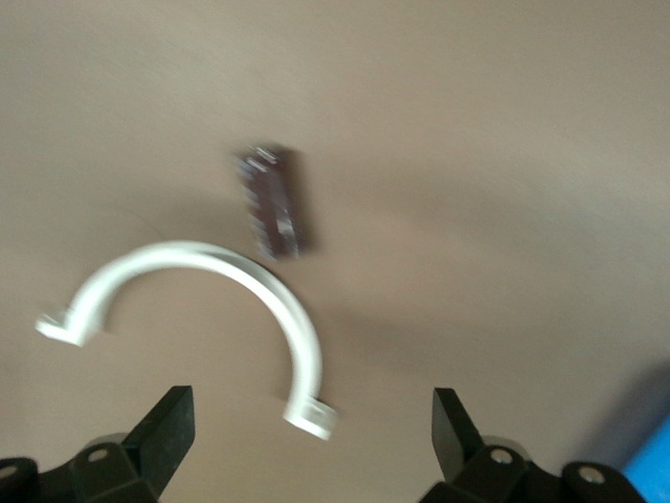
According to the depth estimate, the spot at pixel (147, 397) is 29.8 cm from the camera.
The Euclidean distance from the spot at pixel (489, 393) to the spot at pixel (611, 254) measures 12.0 cm.
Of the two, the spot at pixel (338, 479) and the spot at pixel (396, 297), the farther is the spot at pixel (338, 479).
